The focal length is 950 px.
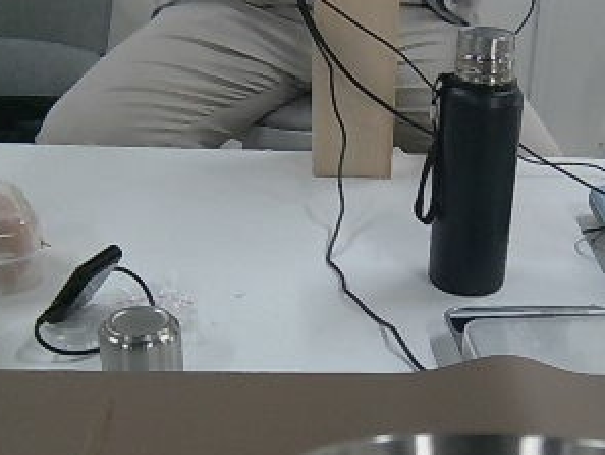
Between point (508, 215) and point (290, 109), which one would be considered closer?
point (508, 215)

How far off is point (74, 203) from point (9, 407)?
55.4 centimetres

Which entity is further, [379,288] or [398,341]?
[379,288]

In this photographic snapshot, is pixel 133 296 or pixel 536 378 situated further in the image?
pixel 133 296

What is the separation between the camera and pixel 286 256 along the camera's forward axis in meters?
0.913

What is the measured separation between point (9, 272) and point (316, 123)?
40.1 centimetres

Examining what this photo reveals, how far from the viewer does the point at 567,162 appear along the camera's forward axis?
116.9 centimetres

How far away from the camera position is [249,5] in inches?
56.34

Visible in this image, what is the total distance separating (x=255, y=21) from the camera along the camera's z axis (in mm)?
1416

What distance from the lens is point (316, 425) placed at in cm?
47.6

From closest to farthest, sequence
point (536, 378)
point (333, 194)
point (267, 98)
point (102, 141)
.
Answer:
point (536, 378)
point (333, 194)
point (102, 141)
point (267, 98)

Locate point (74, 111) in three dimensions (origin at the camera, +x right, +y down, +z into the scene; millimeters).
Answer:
(-290, -147, 1262)

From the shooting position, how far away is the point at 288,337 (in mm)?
769

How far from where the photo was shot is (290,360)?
2.421 feet

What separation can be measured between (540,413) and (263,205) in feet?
1.934

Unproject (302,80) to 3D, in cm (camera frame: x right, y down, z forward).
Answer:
(0.2, -21.9, 145.0)

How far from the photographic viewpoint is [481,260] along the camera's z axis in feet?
2.726

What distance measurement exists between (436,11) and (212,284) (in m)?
0.763

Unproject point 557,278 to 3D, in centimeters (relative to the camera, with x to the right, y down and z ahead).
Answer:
(24.0, 4.7, 87.4)

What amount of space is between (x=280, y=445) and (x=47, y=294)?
0.426 meters

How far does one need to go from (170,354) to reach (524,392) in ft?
0.908

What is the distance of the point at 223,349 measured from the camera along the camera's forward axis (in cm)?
75.1

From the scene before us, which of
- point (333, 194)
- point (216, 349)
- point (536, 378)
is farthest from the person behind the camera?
point (333, 194)
